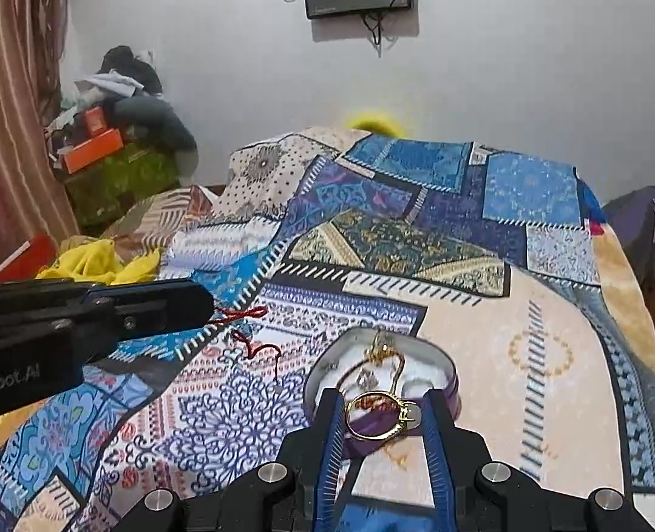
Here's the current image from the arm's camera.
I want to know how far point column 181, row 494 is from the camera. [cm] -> 19.3 centimetres
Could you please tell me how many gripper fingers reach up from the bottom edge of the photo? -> There are two gripper fingers.
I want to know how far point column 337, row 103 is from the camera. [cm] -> 143.0 centimetres
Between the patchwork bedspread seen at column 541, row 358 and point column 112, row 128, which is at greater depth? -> point column 112, row 128
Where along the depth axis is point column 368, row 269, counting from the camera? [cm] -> 37.9 centimetres
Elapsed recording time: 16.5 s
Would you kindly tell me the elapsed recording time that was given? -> The elapsed recording time given is 16.5 s.
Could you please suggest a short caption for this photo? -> Gripper reaching for jewellery on a bed
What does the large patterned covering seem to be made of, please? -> Printed fabric
